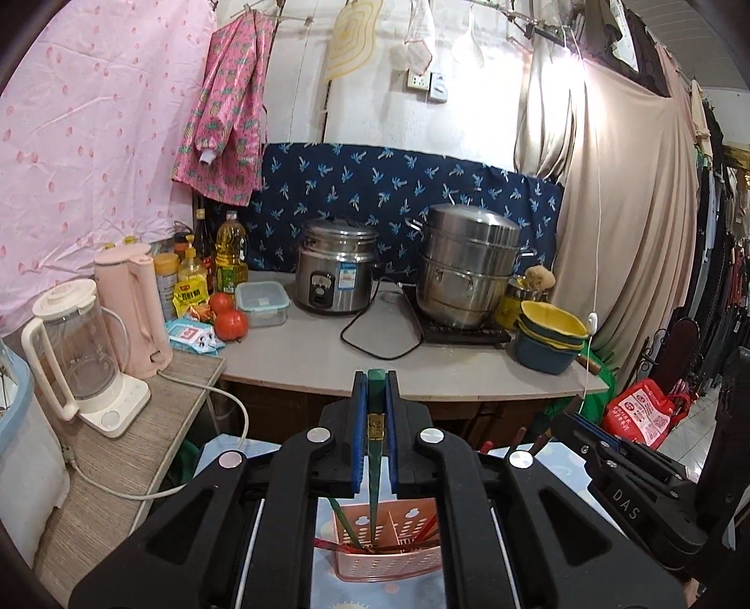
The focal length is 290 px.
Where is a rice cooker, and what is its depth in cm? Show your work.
Location: (334, 272)
Opposite edges: (297, 263), (372, 272)
Size in the image = √((372 − 297)² + (272 − 263)²) = 76 px
Actual size ≈ 22.0 cm
Distance = focal length × actual size / size in the image = 290 × 22.0 / 76 = 83.9 cm
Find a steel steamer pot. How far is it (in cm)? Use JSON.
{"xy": [469, 268], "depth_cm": 71.2}
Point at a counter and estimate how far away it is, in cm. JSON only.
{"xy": [322, 351], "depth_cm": 68.6}
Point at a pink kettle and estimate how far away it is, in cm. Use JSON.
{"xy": [134, 309], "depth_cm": 37.9}
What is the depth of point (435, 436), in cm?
7.9
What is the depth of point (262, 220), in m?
1.020
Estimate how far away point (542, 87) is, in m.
0.775
